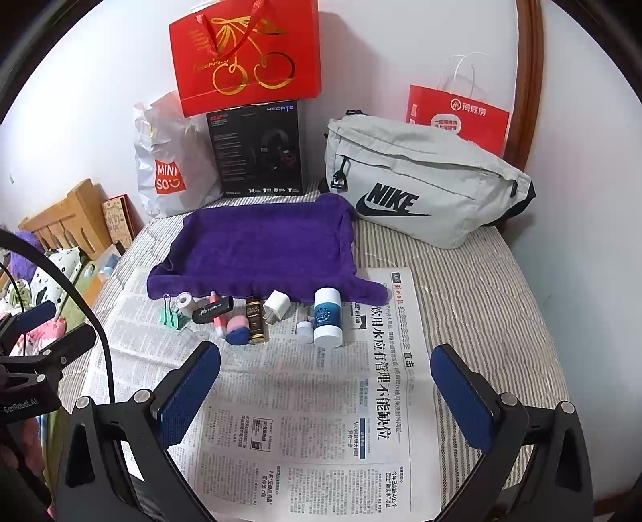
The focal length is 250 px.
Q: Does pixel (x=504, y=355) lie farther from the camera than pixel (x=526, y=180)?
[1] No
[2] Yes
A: 1
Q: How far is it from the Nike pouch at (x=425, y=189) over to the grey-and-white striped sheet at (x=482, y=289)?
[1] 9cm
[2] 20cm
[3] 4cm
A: 2
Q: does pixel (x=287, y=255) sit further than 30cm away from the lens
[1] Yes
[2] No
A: 1
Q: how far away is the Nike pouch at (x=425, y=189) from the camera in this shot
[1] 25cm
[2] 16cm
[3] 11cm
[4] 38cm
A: 4
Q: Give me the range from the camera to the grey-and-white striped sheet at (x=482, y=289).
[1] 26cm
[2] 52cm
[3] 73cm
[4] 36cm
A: 4
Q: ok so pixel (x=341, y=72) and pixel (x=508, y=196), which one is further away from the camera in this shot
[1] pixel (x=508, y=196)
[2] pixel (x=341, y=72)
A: 2
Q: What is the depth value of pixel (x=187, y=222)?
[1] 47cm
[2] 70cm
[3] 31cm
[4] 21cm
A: 1
